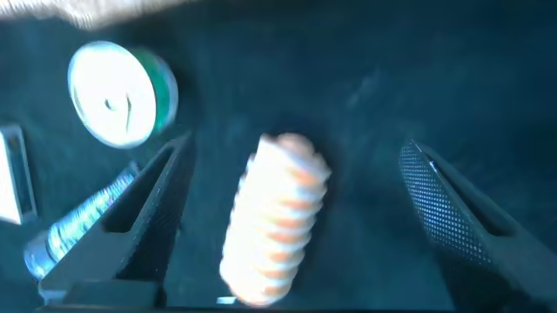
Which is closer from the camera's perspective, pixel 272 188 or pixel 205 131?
pixel 272 188

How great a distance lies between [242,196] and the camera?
0.693 ft

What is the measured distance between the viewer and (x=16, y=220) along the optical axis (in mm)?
281

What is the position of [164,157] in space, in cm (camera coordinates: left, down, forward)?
(4.5, -0.1, 11.4)

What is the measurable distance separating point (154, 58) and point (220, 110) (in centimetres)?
5.9

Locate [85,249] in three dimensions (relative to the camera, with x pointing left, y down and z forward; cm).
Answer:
(5.4, 2.6, 8.0)

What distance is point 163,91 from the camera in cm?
19.7

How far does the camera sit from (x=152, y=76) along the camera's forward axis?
0.620 feet

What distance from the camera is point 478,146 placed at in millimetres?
189

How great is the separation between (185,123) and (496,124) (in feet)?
0.723

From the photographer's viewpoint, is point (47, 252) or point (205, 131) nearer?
point (205, 131)

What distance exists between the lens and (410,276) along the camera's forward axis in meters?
0.235

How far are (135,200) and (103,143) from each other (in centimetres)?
18.5

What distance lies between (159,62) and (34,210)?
22.4cm

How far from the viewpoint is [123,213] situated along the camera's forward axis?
9.3 centimetres

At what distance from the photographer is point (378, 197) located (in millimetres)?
216

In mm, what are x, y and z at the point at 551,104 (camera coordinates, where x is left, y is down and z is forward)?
(-169, -34, 172)

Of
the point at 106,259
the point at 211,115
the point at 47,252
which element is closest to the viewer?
the point at 106,259

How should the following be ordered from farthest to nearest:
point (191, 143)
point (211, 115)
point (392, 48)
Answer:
point (211, 115) > point (392, 48) > point (191, 143)

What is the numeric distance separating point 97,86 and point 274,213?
0.149m

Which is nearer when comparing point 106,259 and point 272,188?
point 106,259

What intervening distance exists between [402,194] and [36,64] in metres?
0.314

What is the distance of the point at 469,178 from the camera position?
0.647 ft
